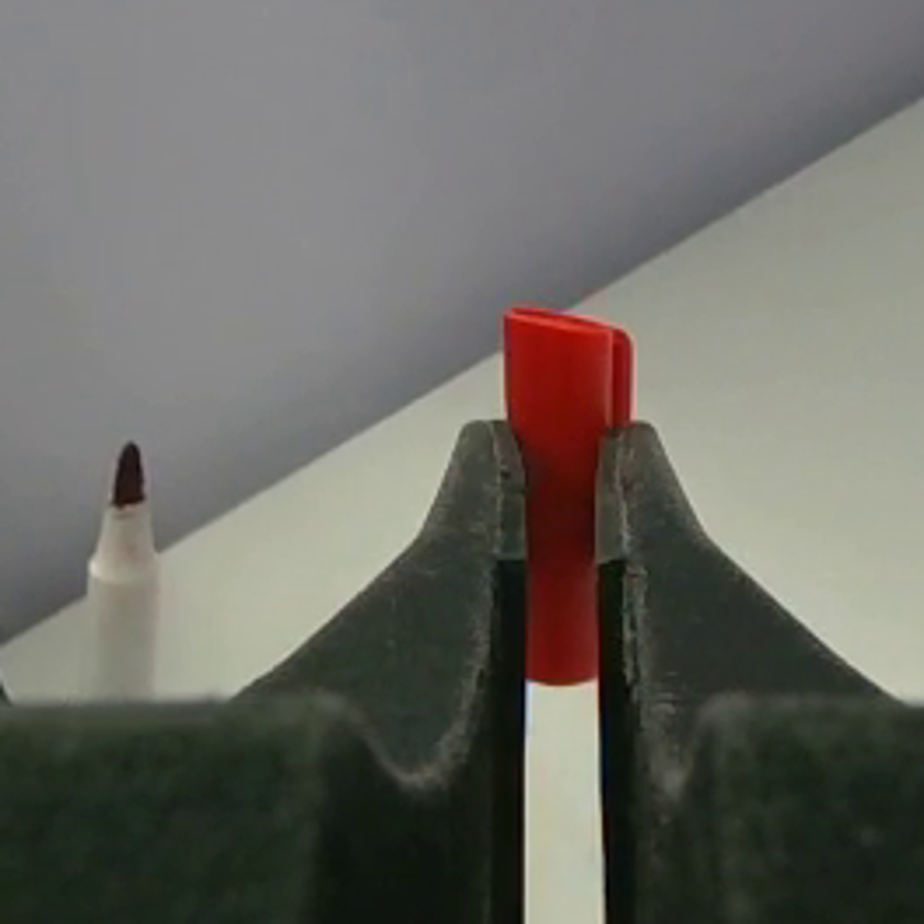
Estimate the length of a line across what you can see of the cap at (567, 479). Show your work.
Real size ≈ 3.7 cm
Endpoints: (567, 313), (567, 684)
Size in pixels = 684 - 313 = 371 px
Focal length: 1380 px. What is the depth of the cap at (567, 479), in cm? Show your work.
Distance = focal length × real size / size in pixels = 1380 × 3.7 / 371 = 13.8 cm
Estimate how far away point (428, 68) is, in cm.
76.5
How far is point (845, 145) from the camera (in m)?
0.85
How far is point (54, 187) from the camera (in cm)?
70.7
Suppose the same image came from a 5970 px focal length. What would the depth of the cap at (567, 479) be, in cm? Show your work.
Distance = focal length × real size / size in pixels = 5970 × 3.7 / 371 = 59.5 cm
